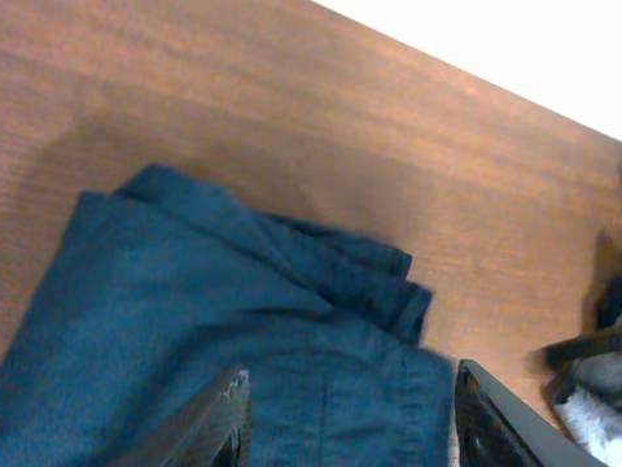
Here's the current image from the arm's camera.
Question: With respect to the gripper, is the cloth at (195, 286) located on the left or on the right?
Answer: Left

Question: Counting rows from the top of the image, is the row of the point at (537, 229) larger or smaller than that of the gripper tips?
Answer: Smaller

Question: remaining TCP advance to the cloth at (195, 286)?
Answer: 15.9cm

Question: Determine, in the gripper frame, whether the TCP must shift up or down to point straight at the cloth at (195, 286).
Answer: Down

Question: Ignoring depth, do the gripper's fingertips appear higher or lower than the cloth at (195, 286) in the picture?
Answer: Lower

